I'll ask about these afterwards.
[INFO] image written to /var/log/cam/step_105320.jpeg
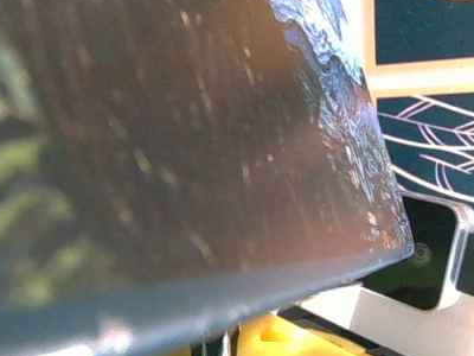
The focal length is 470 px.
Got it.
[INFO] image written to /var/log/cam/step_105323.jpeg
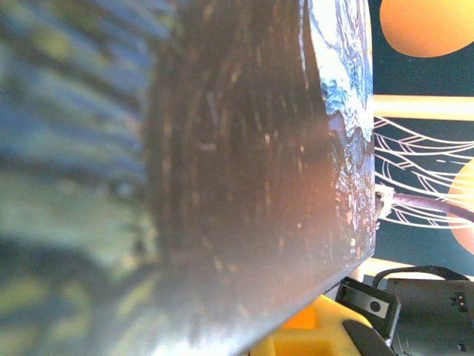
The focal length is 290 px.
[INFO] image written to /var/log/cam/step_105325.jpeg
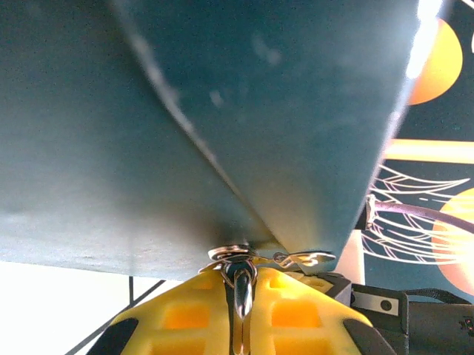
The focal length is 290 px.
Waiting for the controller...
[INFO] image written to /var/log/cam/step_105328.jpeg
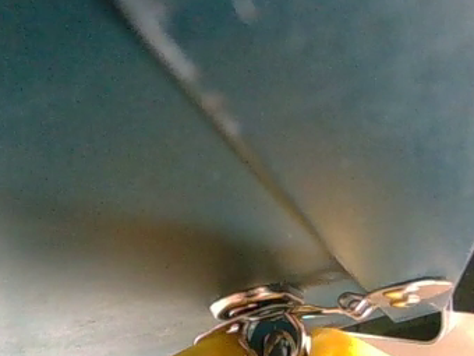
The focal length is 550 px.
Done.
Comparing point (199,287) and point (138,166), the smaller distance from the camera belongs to point (138,166).
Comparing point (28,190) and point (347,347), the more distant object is point (347,347).
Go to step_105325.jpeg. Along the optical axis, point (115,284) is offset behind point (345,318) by 9.0 centimeters.
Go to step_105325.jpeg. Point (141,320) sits 6.3 centimeters from the camera.
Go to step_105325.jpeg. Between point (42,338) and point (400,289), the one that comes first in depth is point (42,338).
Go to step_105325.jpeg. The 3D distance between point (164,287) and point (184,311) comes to 14.1 centimeters.
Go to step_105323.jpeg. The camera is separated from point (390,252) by 63.2 centimeters.
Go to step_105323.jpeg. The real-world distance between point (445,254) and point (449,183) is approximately 14.9 centimeters.
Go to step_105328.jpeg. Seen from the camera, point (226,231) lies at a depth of 6.3 centimeters.
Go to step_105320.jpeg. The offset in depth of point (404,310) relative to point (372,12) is -40.4 centimeters.
